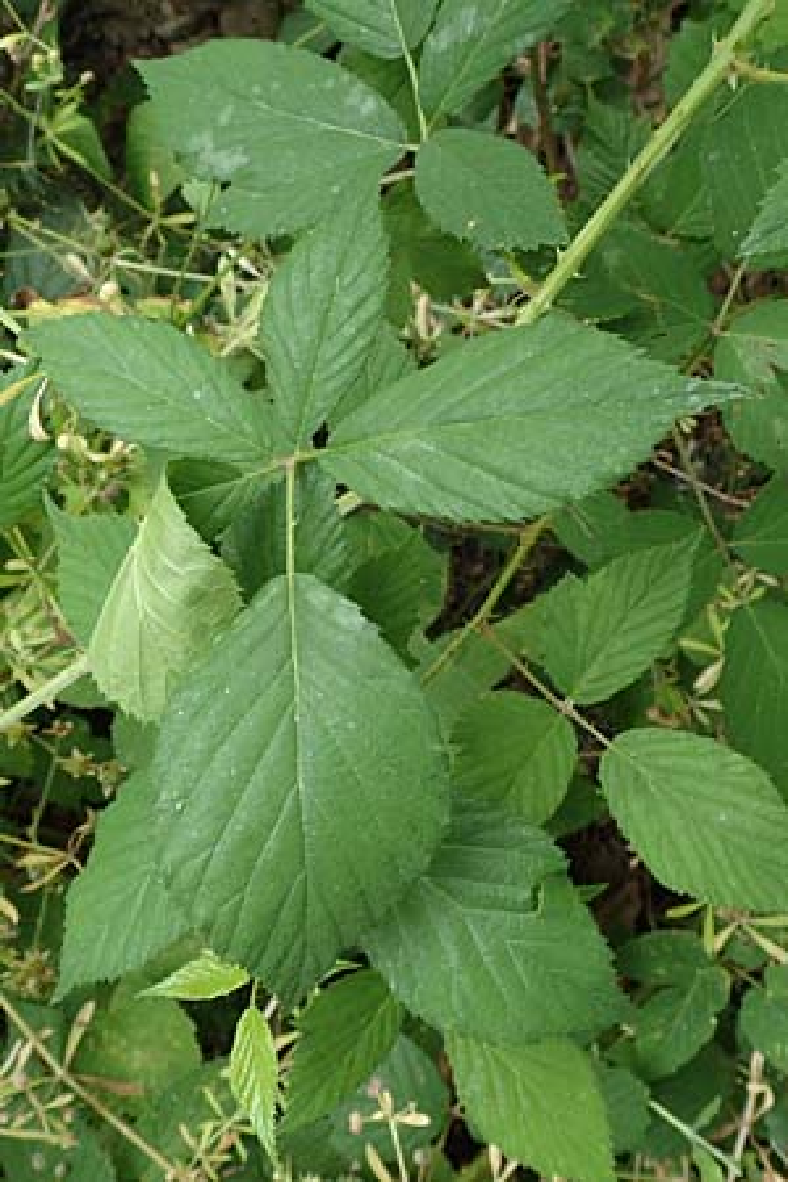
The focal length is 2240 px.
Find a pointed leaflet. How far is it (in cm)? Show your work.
Pixel: (298, 786)
Endpoints: (277, 991), (313, 581)
Size in pixels = sqrt((313 - 277)^2 + (991 - 581)^2) = 412 px
Physical size: about 8.8 cm
Distance from the camera = focal length * physical size / size in pixels = 2240 * 8.8 / 412 = 47.8 cm
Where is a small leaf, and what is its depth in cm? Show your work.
Pixel: (271, 130)
Endpoints: (137, 66), (390, 166)
Size in pixels = sqrt((390 - 137)^2 + (166 - 66)^2) = 272 px
Physical size: about 7.2 cm
Distance from the camera = focal length * physical size / size in pixels = 2240 * 7.2 / 272 = 59.3 cm
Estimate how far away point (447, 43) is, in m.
0.585
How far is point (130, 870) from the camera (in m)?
0.562
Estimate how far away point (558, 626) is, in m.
0.617
